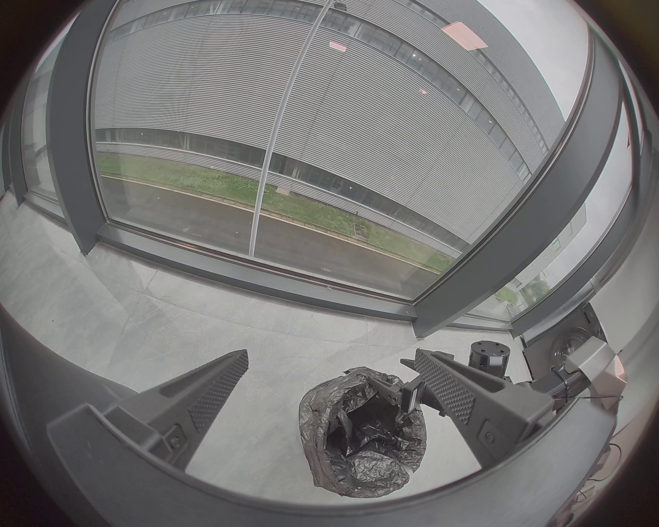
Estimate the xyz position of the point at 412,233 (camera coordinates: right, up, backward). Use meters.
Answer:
(0.262, 0.097, -0.524)

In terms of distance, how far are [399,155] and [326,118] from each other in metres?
0.18

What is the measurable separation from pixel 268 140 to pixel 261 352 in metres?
0.55

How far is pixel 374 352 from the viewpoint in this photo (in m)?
0.60

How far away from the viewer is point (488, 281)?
0.48 metres

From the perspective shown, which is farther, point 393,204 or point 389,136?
point 393,204

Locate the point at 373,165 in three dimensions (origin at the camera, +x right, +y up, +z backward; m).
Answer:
(0.106, 0.234, -0.384)

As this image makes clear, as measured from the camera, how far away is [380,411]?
323 mm

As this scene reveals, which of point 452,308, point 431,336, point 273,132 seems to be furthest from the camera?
point 431,336

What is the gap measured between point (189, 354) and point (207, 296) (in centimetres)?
18.6

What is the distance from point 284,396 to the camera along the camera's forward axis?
40.4 cm

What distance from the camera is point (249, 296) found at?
55.4 centimetres

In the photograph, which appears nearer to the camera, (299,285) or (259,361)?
(259,361)

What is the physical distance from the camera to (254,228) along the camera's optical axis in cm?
50.0

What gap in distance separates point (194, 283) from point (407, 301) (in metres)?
0.85

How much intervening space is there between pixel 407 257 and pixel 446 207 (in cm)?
21.2

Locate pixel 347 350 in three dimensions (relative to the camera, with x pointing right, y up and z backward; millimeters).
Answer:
(61, -293, -569)

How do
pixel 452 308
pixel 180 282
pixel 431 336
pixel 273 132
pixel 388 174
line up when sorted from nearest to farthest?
pixel 273 132 → pixel 388 174 → pixel 180 282 → pixel 452 308 → pixel 431 336

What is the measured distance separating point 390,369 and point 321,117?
786 mm

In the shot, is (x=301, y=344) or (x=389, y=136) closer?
(x=389, y=136)

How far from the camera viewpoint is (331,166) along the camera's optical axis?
1.272ft

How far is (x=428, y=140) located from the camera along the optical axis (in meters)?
0.33

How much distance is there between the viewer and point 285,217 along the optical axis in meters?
0.48
